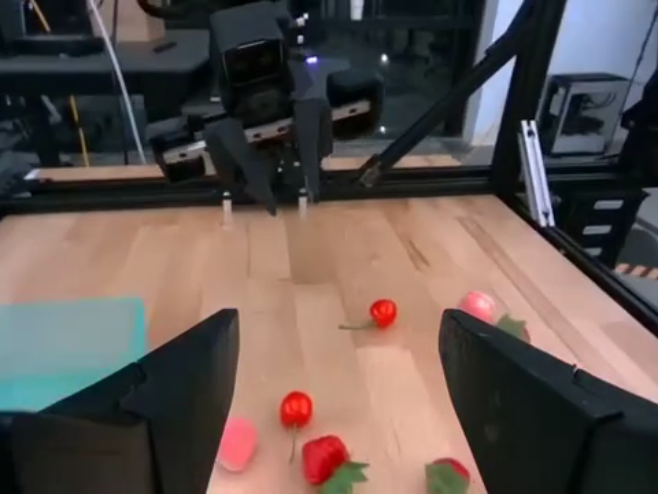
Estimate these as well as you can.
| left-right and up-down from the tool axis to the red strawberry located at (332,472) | 0.3in to the right; 6.5in down |
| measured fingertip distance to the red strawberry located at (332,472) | 7.9in |
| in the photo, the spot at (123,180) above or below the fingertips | above |
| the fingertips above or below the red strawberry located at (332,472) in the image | above |
